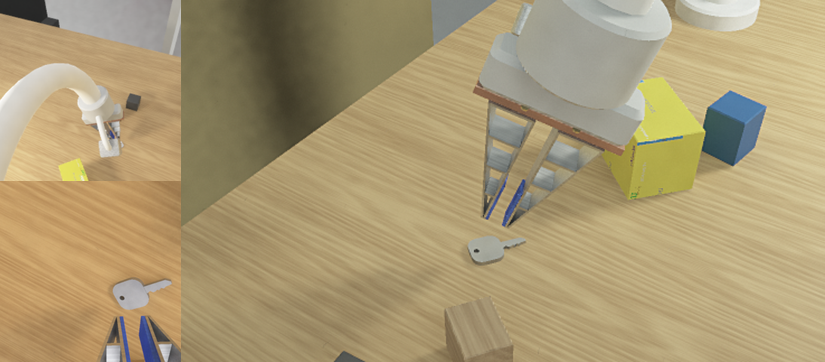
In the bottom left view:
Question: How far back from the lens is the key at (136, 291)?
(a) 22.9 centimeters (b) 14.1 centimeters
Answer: b

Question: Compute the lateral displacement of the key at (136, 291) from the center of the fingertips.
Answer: 0.8 centimeters to the right

